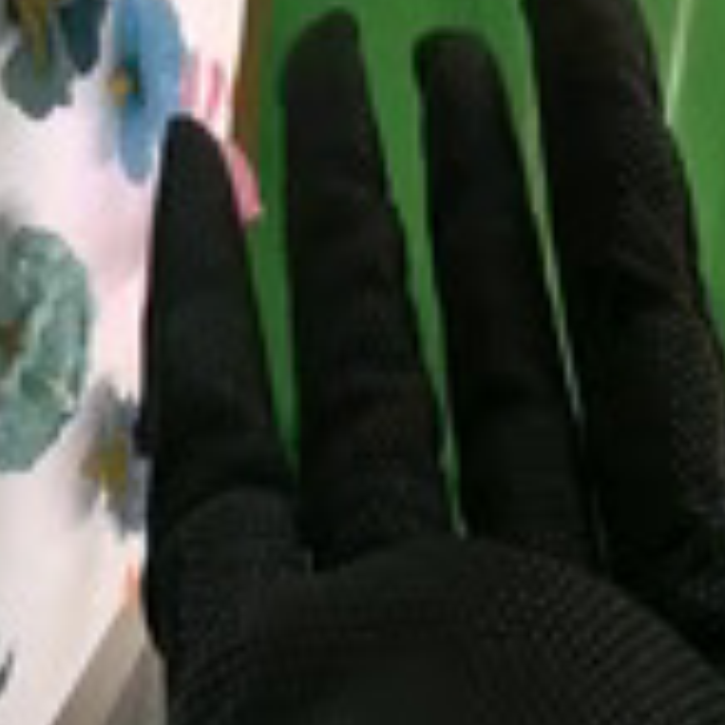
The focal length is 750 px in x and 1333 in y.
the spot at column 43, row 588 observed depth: 31.8 centimeters
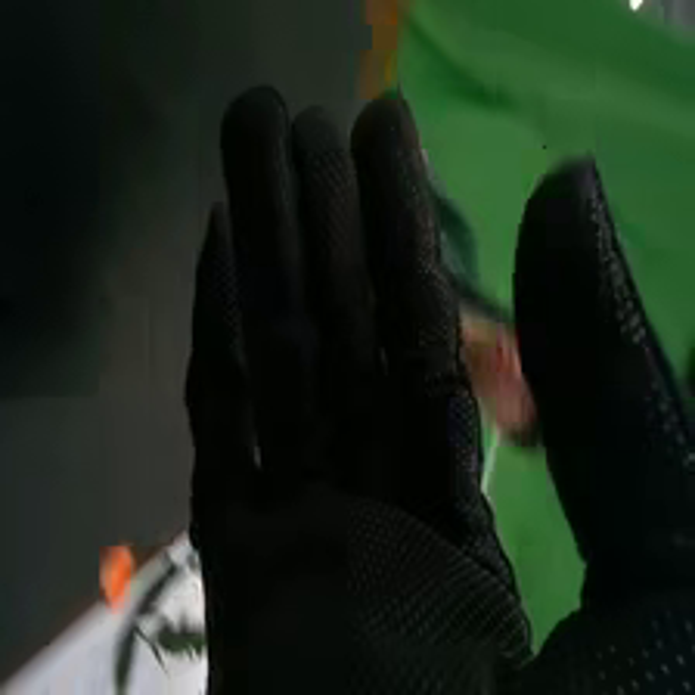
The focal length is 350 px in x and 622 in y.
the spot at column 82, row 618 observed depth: 16.2 centimeters
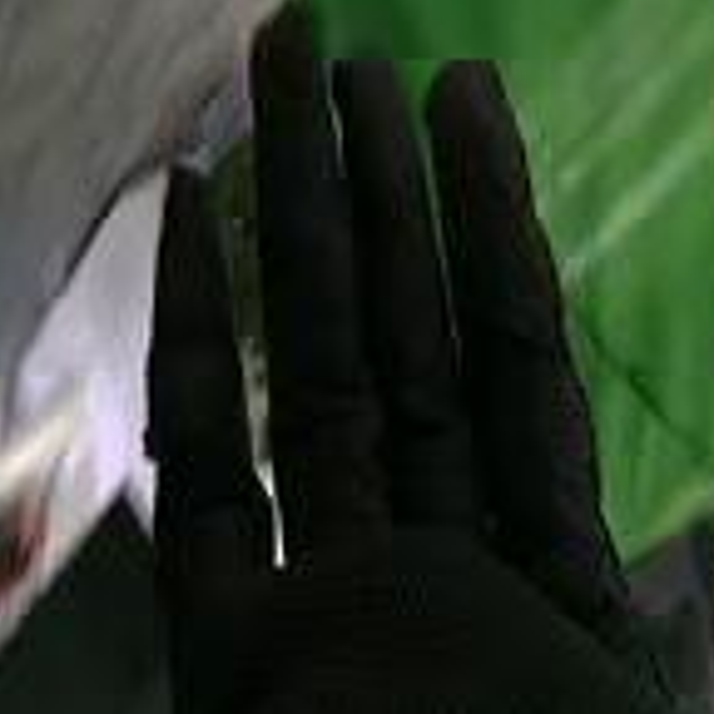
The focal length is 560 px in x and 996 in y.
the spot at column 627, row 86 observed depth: 121.9 centimeters
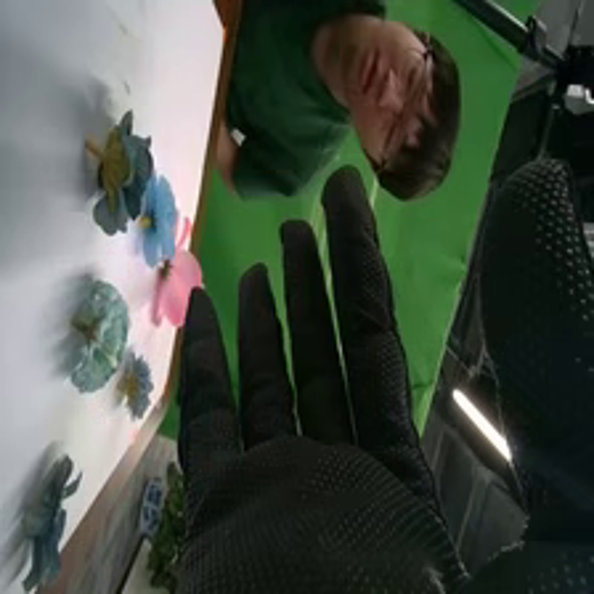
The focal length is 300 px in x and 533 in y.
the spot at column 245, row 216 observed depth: 134.0 centimeters
